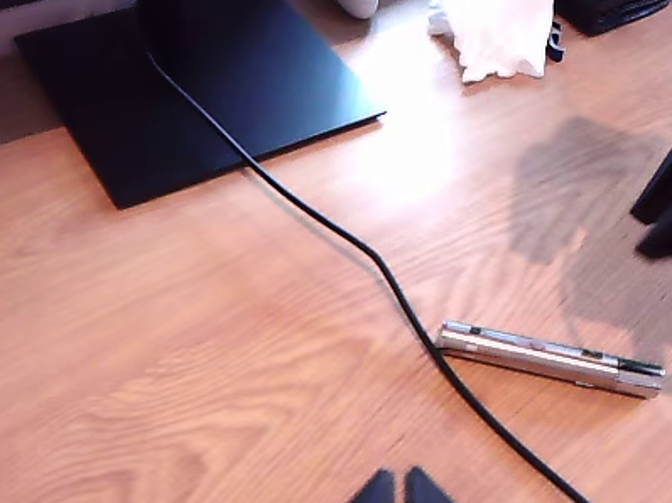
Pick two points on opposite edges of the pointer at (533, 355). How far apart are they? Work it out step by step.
Real size ≈ 11.1 cm
Edges: (438, 333), (663, 385)
Size in pixels = √((663 − 438)² + (385 − 333)²) = 231 px
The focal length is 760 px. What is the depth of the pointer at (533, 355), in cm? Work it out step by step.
Distance = focal length × real size ÷ size in pixels = 760 × 11.1 ÷ 231 = 36.5 cm
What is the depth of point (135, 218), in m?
0.428
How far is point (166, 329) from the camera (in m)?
0.384
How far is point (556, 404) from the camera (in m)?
0.376
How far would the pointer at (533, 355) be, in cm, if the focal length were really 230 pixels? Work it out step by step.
Distance = focal length × real size ÷ size in pixels = 230 × 11.1 ÷ 231 = 11.1 cm
